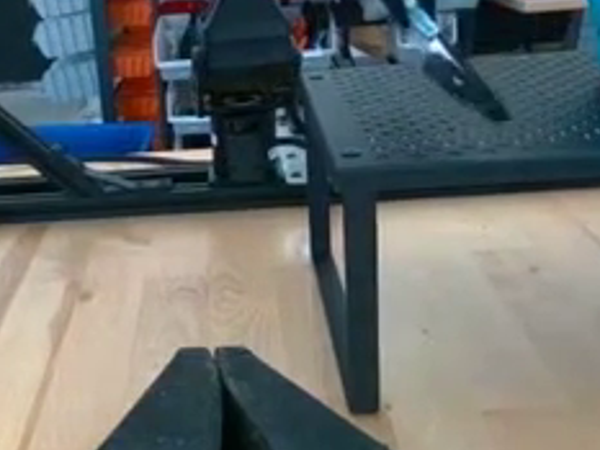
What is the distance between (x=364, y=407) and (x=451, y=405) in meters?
0.046

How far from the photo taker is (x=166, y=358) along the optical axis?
1.631ft

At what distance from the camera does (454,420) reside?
17.48 inches

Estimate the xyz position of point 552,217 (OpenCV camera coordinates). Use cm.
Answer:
(18.9, -0.5, 69.8)

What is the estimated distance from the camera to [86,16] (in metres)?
2.688

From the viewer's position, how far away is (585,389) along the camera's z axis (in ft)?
1.546

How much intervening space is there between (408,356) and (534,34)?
6.792ft

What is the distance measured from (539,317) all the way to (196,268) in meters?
0.233

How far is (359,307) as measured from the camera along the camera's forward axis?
16.54 inches

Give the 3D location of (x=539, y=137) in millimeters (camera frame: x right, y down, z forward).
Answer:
(110, -41, 428)

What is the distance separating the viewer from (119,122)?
280.1 centimetres

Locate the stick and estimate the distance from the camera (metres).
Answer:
(423, 21), 0.479 metres

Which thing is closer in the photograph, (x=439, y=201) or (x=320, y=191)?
(x=320, y=191)

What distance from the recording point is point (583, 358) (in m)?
0.501

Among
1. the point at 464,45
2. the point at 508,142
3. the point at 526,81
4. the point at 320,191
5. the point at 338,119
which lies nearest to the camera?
the point at 508,142

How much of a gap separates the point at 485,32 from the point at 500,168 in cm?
211.1

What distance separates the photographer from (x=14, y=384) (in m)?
0.471

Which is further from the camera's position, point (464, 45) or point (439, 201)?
point (464, 45)
